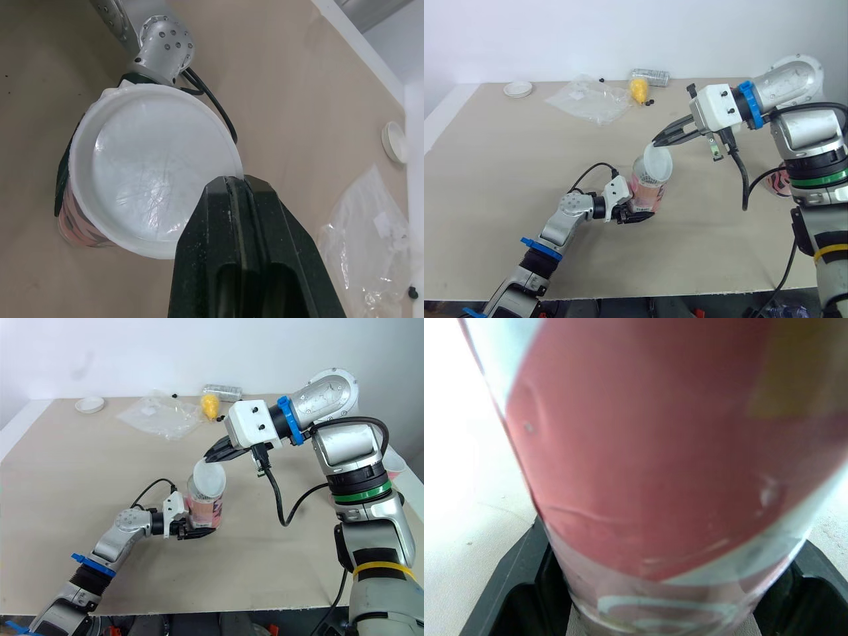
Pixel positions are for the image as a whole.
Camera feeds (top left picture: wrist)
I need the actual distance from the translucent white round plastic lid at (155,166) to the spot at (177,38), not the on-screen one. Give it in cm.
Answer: About 17.4 centimeters, straight-line.
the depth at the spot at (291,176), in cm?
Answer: Around 40.1 centimeters.
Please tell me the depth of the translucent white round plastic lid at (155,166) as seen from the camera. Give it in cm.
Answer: That's 10.8 centimeters.
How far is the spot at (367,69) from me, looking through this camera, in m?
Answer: Maybe 0.714 meters.
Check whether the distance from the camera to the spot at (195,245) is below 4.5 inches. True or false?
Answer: True.
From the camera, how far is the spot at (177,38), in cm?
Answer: It's 23.8 centimeters away.
